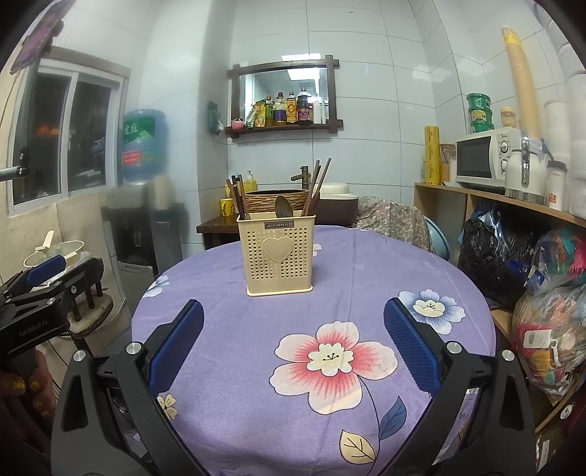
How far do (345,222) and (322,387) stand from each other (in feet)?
2.807

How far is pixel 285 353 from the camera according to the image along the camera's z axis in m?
0.278

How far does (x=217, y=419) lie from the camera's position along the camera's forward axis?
168 millimetres

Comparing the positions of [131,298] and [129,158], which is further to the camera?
[131,298]

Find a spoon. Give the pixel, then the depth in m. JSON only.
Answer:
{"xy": [284, 209], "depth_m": 0.445}

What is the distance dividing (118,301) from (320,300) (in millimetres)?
1262

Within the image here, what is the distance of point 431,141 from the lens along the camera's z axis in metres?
1.060

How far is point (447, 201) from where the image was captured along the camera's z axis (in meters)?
1.183

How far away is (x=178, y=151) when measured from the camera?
108.0 centimetres

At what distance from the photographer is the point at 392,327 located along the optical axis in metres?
0.098

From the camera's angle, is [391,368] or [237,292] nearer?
[391,368]

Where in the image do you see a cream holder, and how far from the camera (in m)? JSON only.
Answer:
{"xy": [280, 253], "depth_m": 0.414}

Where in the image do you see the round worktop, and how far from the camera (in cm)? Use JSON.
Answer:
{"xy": [366, 278], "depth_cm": 48.3}

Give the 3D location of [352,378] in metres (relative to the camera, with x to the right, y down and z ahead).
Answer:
(0.071, 0.173, 0.228)

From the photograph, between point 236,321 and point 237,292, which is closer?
point 236,321

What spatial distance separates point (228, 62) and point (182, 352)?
183.3 cm

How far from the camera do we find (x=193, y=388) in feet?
0.675

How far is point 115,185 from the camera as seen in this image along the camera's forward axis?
1.001 m

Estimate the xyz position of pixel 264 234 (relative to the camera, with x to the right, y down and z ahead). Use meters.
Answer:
(-0.052, -0.004, 0.399)

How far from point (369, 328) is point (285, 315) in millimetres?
142
